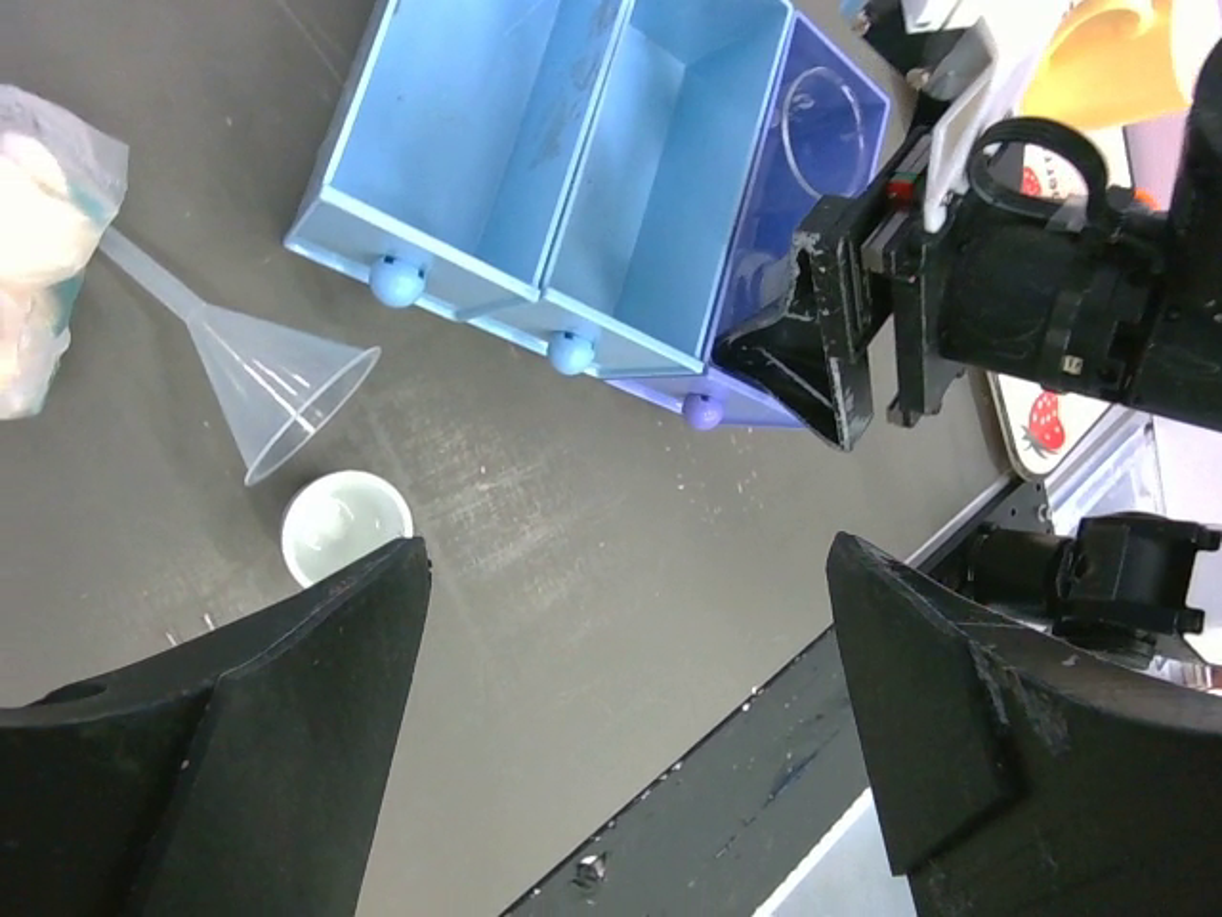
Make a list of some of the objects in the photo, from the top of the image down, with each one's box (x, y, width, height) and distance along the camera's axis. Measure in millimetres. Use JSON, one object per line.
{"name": "light blue drawer", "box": [286, 0, 506, 378], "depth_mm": 260}
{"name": "yellow cup", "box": [1022, 0, 200, 130], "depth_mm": 485}
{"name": "clear plastic bag", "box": [0, 86, 128, 332], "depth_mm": 210}
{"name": "clear plastic funnel", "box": [101, 229, 279, 256], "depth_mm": 247}
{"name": "white round cup", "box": [281, 470, 133, 118], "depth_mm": 271}

